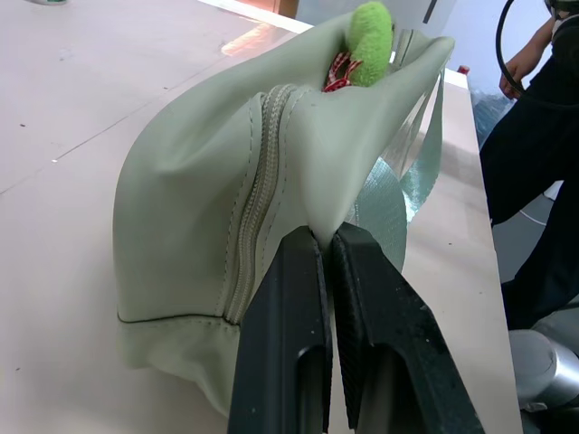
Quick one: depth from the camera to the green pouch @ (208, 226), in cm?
~11.6 cm
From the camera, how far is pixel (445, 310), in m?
~0.266 m
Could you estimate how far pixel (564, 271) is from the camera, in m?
~0.847 m
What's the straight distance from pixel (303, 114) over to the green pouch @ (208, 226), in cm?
~4.7 cm
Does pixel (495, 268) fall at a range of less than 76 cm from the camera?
Yes
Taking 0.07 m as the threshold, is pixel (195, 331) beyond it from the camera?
Yes
